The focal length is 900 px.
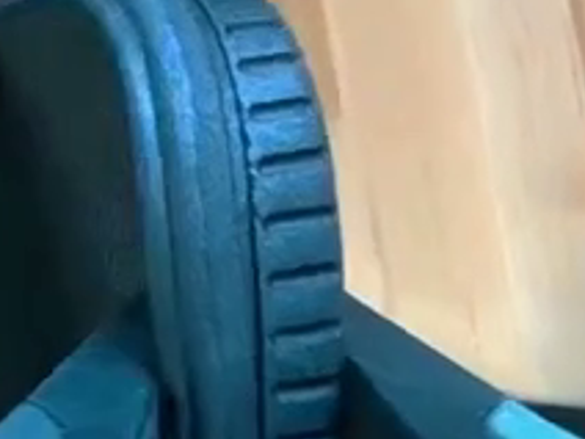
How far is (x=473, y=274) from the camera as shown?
30.4cm

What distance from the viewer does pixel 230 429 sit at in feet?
0.272

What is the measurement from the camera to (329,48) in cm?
31.5

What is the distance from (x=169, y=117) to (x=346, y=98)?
236 mm

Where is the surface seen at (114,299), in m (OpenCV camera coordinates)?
(-0.021, 0.009, 0.102)

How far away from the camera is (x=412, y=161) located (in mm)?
307

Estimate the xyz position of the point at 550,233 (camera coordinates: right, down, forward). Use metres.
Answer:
(0.076, 0.004, 0.284)

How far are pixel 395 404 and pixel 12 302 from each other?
0.186 ft

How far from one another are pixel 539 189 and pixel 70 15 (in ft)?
0.699

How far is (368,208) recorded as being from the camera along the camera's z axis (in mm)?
322

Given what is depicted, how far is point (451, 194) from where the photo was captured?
0.988 feet

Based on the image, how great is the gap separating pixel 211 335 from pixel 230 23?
0.103ft

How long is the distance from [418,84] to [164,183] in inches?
8.80

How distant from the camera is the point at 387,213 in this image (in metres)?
0.318

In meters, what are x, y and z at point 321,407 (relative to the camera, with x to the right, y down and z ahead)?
(0.002, 0.018, 0.088)

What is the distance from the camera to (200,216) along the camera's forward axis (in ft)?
0.274

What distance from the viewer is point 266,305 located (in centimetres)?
8.5

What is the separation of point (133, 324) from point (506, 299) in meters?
0.224
